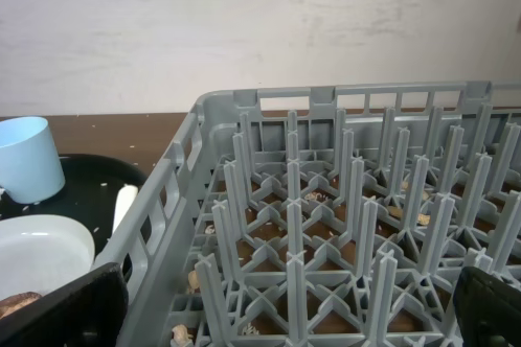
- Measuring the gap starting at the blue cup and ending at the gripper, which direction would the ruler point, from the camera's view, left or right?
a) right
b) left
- a
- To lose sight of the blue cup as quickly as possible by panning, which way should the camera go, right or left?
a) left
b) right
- b
